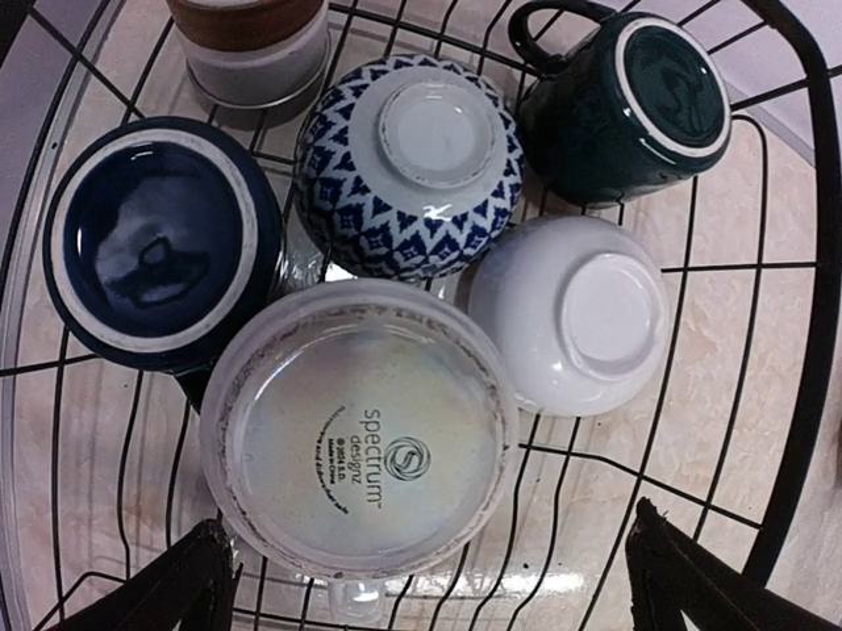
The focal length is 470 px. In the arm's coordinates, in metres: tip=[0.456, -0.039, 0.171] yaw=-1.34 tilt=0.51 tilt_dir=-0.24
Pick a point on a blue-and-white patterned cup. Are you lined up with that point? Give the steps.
Blue-and-white patterned cup: at (411, 154)
Where the gripper would land: (406, 507)
Gap right in the image ≈ 0.015 m
Gap up in the image ≈ 0.113 m
Image right, in the arm's axes = (cos(yaw), sin(yaw)) = (cos(-1.34), sin(-1.34)) = (0.229, -0.973)
Image up, in the arm's axes = (-sin(yaw), cos(yaw)) = (0.973, 0.229)
Move = gap right * image right + gap up * image up = 0.015 * (0.229, -0.973) + 0.113 * (0.973, 0.229) = (0.113, 0.011) m
New position = tip + move = (0.456, -0.039) + (0.113, 0.011) = (0.569, -0.028) m
Distance to move = sqrt(0.113^2 + 0.011^2) = 0.114 m
Lined up (within 0.02 m)? 0.114 >= 0.02, so no
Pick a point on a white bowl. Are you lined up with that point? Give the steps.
White bowl: at (569, 296)
Where the gripper would land: (406, 507)
Gap right in the image ≈ 0.084 m
Gap up in the image ≈ 0.057 m
Image right, in the arm's axes = (cos(yaw), sin(yaw)) = (cos(-1.34), sin(-1.34)) = (0.229, -0.973)
Image up, in the arm's axes = (-sin(yaw), cos(yaw)) = (0.973, 0.229)
Move = gap right * image right + gap up * image up = 0.084 * (0.229, -0.973) + 0.057 * (0.973, 0.229) = (0.075, -0.069) m
New position = tip + move = (0.456, -0.039) + (0.075, -0.069) = (0.531, -0.108) m
Distance to move = sqrt(0.075^2 + (-0.069)^2) = 0.102 m
Lined up (within 0.02 m)? 0.102 >= 0.02, so no
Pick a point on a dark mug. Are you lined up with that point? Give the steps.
Dark mug: at (626, 112)
Where the gripper would land: (406, 507)
Gap right in the image ≈ 0.099 m
Gap up in the image ≈ 0.131 m
Image right, in the arm's axes = (cos(yaw), sin(yaw)) = (cos(-1.34), sin(-1.34)) = (0.229, -0.973)
Image up, in the arm's axes = (-sin(yaw), cos(yaw)) = (0.973, 0.229)
Move = gap right * image right + gap up * image up = 0.099 * (0.229, -0.973) + 0.131 * (0.973, 0.229) = (0.150, -0.066) m
New position = tip + move = (0.456, -0.039) + (0.150, -0.066) = (0.606, -0.105) m
Distance to move = sqrt(0.150^2 + (-0.066)^2) = 0.164 m
Lined up (within 0.02 m)? 0.164 >= 0.02, so no
